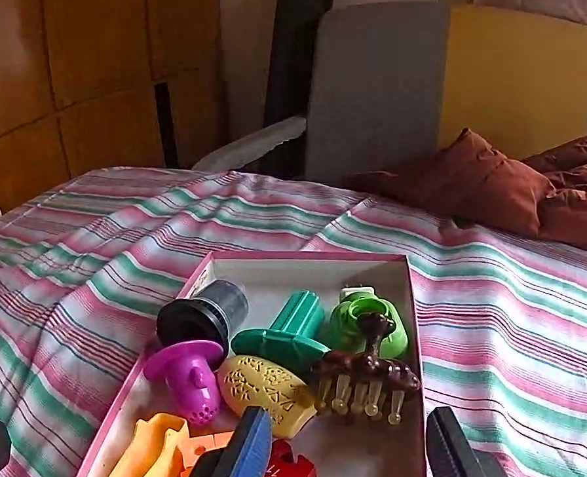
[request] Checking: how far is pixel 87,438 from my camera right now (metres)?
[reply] 0.230
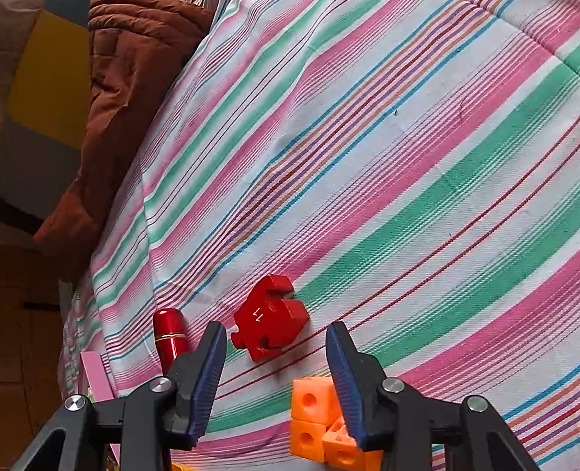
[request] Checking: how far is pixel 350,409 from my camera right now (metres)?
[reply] 0.075
